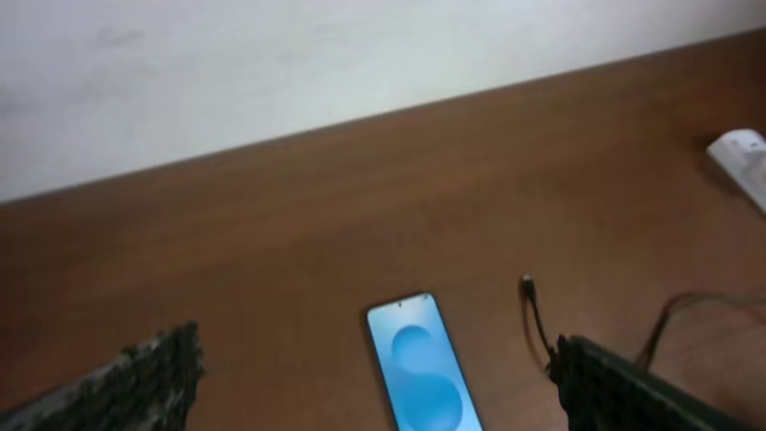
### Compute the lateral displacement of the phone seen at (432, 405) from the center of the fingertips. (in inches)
1.8 inches to the right

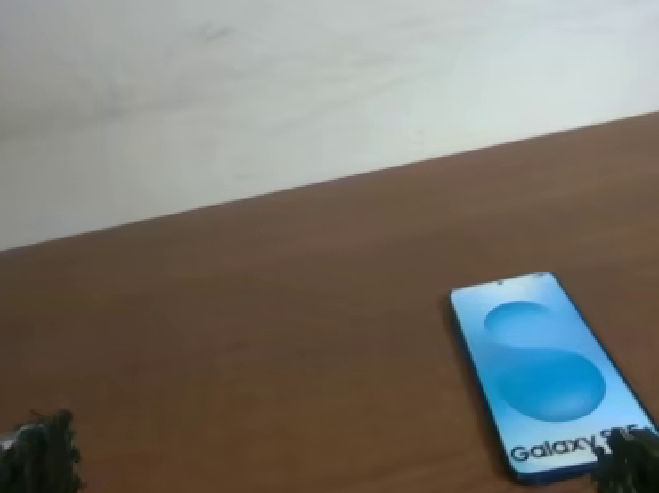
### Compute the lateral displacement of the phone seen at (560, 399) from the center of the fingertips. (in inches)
4.4 inches to the right

